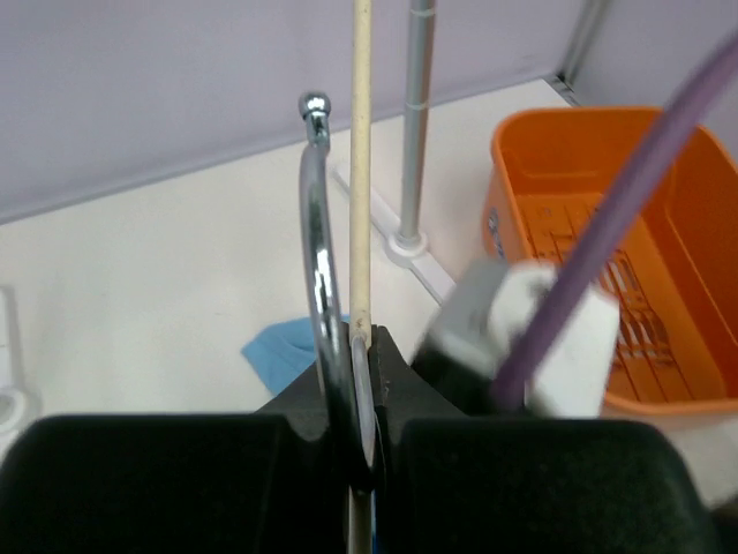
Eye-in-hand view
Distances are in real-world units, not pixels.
Length of the straight line joining the point at 680,173 and the point at 383,181? Round it.
Answer: Roughly 16 inches.
The point at 246,317 from the point at 36,346, distance? Round it.
Answer: 10 inches
Check which of the point at 499,384 and the point at 62,97 is farther from the camera.
Answer: The point at 62,97 is the more distant one.
